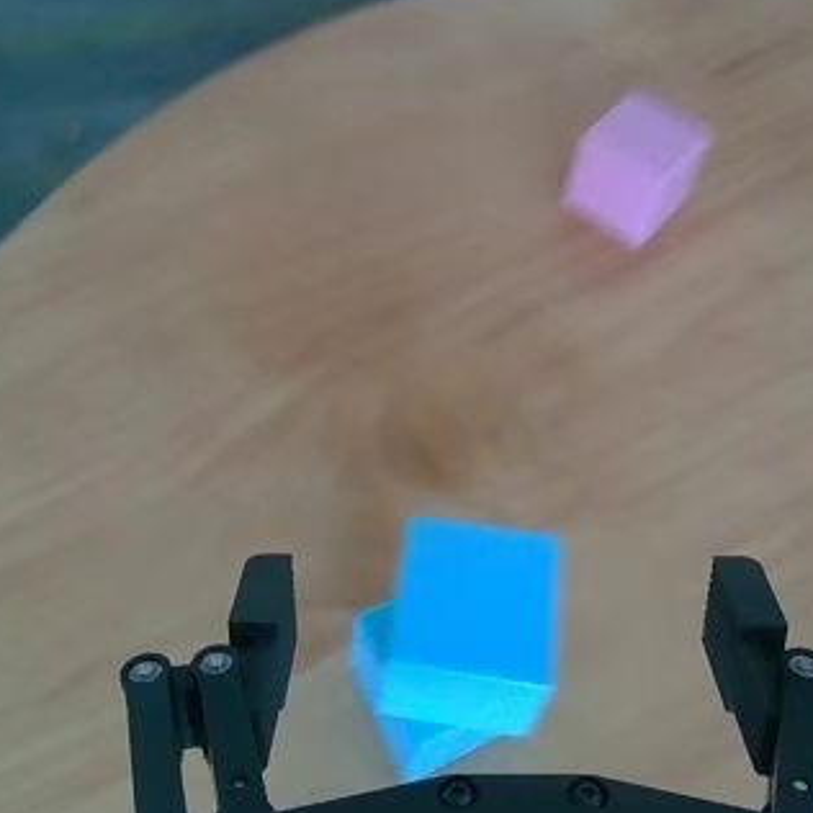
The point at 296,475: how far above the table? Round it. 0 cm.
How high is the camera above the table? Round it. 24 cm.
